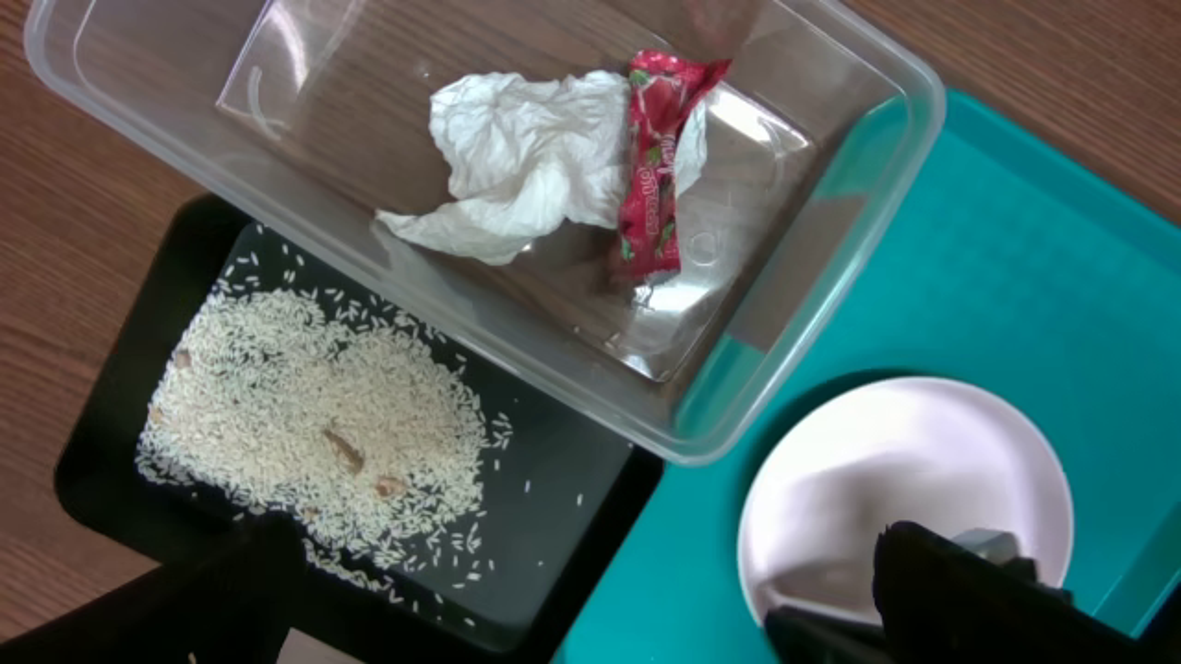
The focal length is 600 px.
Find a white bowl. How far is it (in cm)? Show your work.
Pixel: (916, 450)
Edges: (740, 530), (1060, 465)
Size in pixels = √((1060 − 740)² + (530 − 465)²) = 327 px
Physical size ≈ 18.5 cm
Depth = focal length × physical size ÷ size in pixels = 600 × 18.5 ÷ 327 = 33.9 cm
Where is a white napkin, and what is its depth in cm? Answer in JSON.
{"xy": [530, 137], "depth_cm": 28.0}
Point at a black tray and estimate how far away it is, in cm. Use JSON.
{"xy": [567, 454], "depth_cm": 34.2}
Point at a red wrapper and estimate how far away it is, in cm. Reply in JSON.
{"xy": [670, 80], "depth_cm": 29.9}
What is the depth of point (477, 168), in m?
0.297
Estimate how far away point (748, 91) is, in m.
0.316
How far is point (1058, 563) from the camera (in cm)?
33.9
